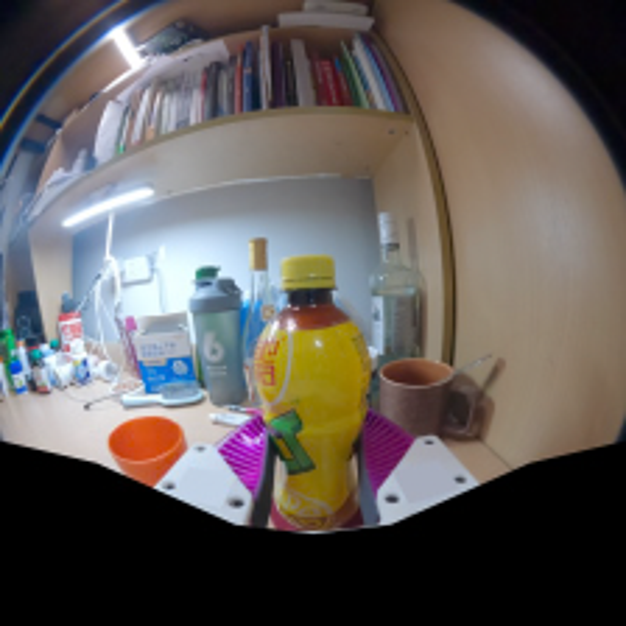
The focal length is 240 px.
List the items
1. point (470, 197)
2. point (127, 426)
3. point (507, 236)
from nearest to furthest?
point (127, 426)
point (507, 236)
point (470, 197)

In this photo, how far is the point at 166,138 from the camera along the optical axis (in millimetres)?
252

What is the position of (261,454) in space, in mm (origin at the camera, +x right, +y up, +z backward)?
(-23, -62, -92)

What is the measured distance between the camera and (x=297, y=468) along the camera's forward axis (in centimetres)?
10.1

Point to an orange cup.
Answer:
[146, 445]

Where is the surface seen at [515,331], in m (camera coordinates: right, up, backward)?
(0.207, -0.020, -0.185)

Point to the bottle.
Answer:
(308,392)

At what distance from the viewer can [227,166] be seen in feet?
1.357

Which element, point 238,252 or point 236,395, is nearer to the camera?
point 236,395

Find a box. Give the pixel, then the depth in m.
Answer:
[169,350], 0.419 m

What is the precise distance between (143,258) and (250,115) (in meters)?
0.581

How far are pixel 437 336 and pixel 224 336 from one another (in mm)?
326

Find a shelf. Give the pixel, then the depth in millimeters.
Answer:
(252, 141), 330 millimeters

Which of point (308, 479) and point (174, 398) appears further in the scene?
point (174, 398)

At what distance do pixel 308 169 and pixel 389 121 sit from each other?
0.244m

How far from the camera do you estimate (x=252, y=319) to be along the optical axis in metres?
0.388

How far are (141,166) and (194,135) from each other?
138 millimetres

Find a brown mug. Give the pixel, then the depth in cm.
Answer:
[417,392], 23.3 cm

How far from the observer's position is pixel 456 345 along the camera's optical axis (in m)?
0.300

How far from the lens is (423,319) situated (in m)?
0.361

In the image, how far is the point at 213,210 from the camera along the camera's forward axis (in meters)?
0.628

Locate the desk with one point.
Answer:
[71,440]

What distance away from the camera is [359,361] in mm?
99
